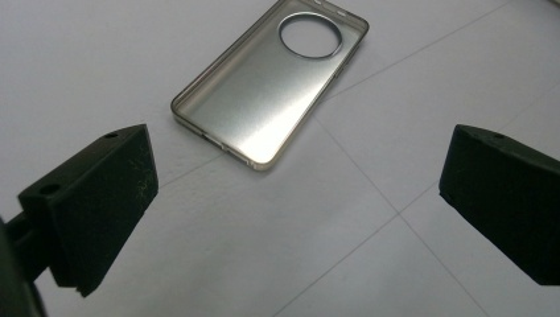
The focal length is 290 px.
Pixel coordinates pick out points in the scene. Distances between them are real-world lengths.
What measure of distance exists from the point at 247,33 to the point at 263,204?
0.141 meters

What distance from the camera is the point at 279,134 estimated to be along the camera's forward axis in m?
0.193

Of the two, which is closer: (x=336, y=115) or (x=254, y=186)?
(x=254, y=186)

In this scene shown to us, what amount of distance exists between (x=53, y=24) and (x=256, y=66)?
15.4 cm

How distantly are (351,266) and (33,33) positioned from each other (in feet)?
0.883

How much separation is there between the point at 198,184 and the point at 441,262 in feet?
0.493

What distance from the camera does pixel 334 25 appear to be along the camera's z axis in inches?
9.85

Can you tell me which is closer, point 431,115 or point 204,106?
point 204,106

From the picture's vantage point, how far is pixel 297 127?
19.6 centimetres

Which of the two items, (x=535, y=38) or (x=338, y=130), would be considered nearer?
(x=338, y=130)

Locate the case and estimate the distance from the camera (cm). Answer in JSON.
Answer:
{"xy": [264, 93], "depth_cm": 20.8}

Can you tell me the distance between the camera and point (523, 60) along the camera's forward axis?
0.855 feet

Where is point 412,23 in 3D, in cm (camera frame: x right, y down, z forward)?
(12.4, -12.7, 26.6)

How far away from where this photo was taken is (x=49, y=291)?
0.136 m

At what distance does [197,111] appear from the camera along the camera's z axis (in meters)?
0.193

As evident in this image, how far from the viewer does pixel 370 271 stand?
16.0 centimetres

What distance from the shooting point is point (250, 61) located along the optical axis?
0.720 feet

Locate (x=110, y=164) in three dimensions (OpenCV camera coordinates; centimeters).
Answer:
(-4.0, 0.1, 6.8)
